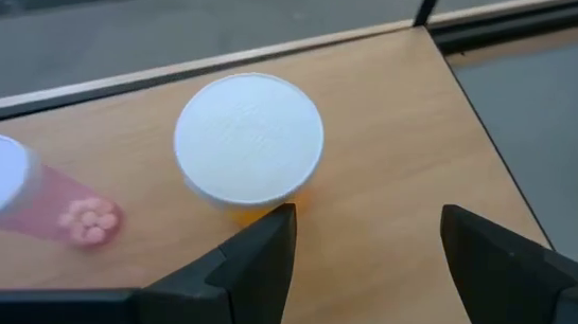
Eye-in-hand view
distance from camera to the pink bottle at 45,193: 11.2 centimetres
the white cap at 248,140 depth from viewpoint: 11.1 centimetres
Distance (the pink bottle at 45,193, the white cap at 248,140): 7.0 centimetres
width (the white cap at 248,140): 4.7 centimetres
